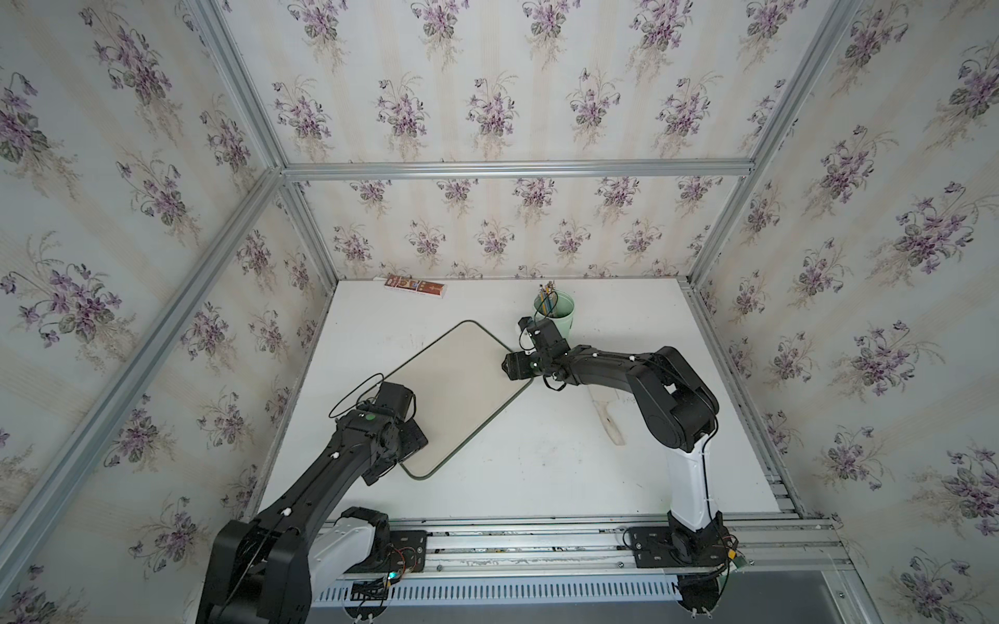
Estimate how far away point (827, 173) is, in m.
0.802
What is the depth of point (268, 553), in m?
0.395
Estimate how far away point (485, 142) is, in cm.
95.3
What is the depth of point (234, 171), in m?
0.821
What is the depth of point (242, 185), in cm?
84.8
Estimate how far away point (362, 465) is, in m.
0.558
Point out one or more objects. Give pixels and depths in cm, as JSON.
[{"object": "red snack packet", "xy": [393, 282], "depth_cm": 120.5}]
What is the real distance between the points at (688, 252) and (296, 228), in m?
1.177
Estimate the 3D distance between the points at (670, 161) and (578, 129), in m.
0.260
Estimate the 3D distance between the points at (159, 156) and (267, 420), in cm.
59.8
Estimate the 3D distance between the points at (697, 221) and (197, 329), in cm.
126.1
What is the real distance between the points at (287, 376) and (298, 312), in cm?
18.6
